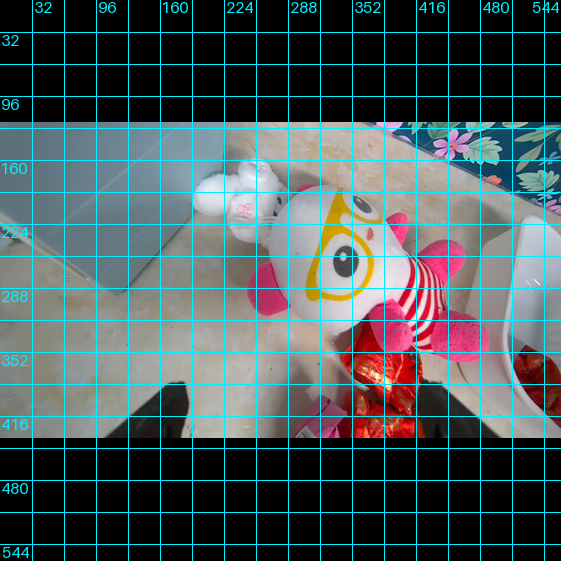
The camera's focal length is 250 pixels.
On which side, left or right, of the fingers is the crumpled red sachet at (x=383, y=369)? right
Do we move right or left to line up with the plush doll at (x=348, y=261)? right
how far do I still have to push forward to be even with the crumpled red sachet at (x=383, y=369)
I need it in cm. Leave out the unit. 8.8
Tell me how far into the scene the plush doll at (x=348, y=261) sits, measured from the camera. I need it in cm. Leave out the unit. 18.1
